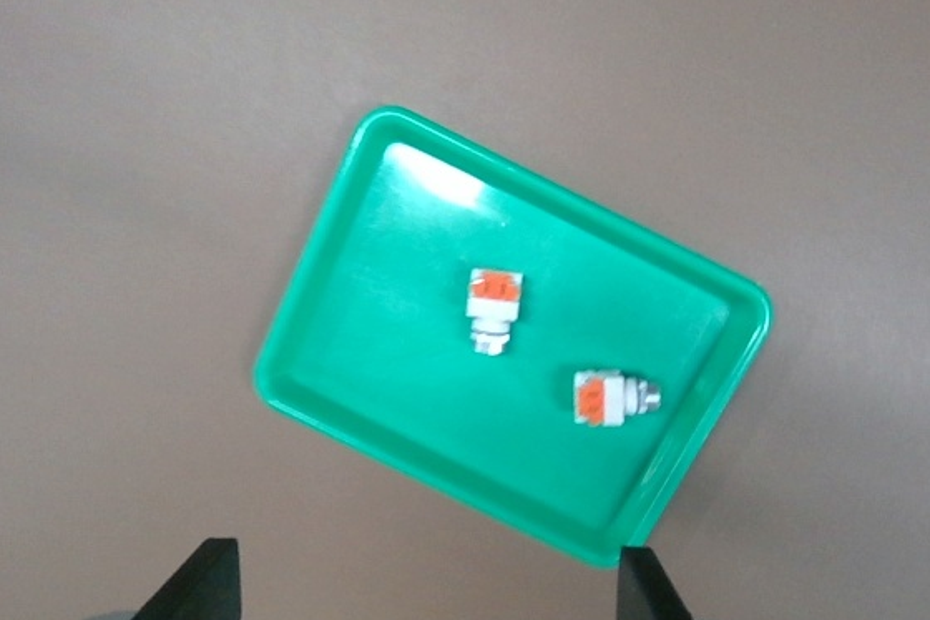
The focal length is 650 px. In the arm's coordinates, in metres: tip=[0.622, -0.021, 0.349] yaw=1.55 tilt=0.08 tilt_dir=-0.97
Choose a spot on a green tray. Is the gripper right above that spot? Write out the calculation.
Green tray: at (367, 358)
Spot straight below the gripper: (486, 357)
Error right in the picture ≈ -0.097 m
Error up in the picture ≈ 0.000 m
Picture right, in the arm's axes = (cos(yaw), sin(yaw)) = (cos(1.55), sin(1.55)) = (0.021, 1.000)
Picture up, in the arm's axes = (-sin(yaw), cos(yaw)) = (-1.000, 0.021)
Move = error right · picture right + error up · picture up = -0.097 · (0.021, 1.000) + 0.000 · (-1.000, 0.021) = (-0.002, -0.097) m
Target = tip + move = (0.622, -0.021) + (-0.002, -0.097) = (0.620, -0.118) m
Length of the move = √((-0.002)² + (-0.097)²) = 0.097 m
Lined up (within 0.02 m)? 0.097 ≥ 0.02, so no
